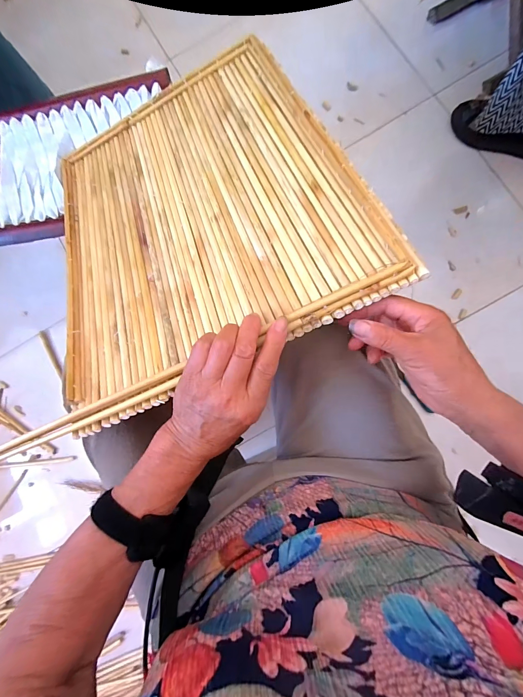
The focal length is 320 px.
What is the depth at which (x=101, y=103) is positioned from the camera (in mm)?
509

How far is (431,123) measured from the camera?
728 mm

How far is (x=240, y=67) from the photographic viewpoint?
17.41 inches

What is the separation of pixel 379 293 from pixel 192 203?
0.839 ft

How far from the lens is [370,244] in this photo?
290 mm

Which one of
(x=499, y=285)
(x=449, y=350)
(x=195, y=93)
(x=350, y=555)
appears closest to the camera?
(x=350, y=555)

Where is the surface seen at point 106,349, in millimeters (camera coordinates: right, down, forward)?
(-168, 1, 348)

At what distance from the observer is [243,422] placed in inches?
10.38

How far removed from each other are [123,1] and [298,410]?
1118 millimetres

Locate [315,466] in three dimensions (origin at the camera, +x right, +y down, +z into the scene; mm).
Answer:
(58, 125, 342)

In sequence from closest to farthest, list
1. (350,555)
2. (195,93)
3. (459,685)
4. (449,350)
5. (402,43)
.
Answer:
(459,685)
(350,555)
(449,350)
(195,93)
(402,43)

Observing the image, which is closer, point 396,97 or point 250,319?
point 250,319

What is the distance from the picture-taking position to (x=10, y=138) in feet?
1.72

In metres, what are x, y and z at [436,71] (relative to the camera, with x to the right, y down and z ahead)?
(0.412, -0.653, 0.759)

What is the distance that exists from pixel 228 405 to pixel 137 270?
0.725ft

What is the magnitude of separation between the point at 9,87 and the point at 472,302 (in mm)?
1012

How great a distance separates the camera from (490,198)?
0.71 m

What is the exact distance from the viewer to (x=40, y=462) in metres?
0.80

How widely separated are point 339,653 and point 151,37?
123.1 centimetres

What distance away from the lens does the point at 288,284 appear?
0.30 meters

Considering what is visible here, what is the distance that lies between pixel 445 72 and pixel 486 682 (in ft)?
3.46

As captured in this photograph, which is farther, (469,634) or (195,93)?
(195,93)

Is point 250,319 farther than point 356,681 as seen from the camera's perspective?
Yes
